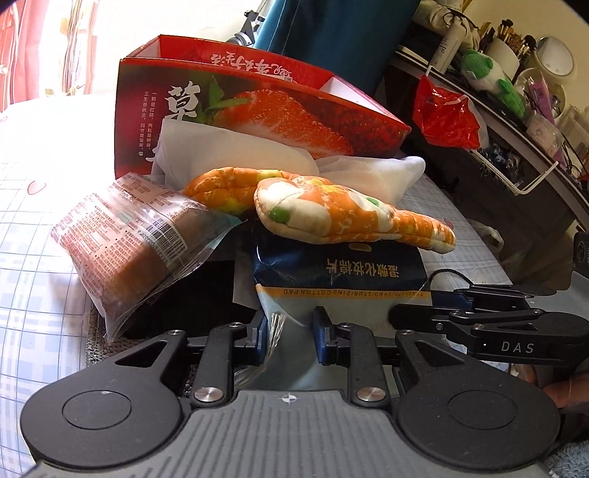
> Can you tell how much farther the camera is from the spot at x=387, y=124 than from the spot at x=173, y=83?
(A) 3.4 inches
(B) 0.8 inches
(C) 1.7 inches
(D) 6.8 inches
A
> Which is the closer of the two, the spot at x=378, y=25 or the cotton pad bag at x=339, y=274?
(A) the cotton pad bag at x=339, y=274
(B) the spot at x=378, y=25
A
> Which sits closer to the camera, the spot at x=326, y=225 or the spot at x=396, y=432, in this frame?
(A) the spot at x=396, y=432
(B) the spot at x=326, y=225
A
